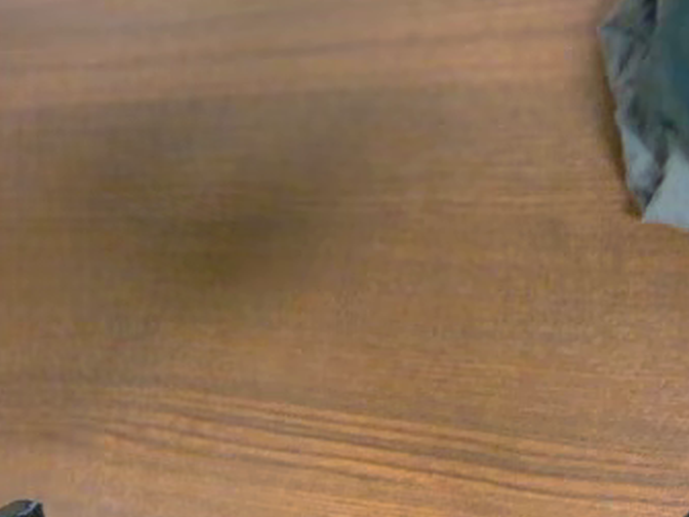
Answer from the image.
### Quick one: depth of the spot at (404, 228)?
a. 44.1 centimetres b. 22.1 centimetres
a.

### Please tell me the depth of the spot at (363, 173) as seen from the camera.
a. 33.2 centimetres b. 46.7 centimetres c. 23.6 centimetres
b.

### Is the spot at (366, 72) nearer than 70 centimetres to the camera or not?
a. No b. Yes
b.

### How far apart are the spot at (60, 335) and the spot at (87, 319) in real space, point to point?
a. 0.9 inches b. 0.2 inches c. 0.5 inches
a.

